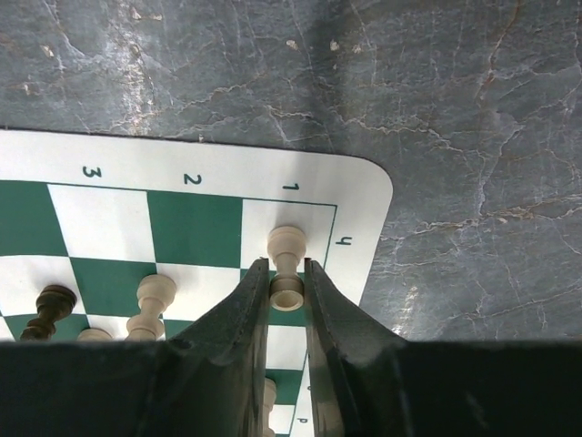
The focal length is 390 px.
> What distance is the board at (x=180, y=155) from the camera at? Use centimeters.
14.2
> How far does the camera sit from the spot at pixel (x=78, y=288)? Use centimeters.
17.9
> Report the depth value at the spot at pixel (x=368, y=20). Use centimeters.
11.9
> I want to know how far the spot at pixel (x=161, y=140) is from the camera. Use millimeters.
139
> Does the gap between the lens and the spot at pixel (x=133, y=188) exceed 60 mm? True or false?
True
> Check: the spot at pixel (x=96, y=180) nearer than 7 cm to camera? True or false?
False
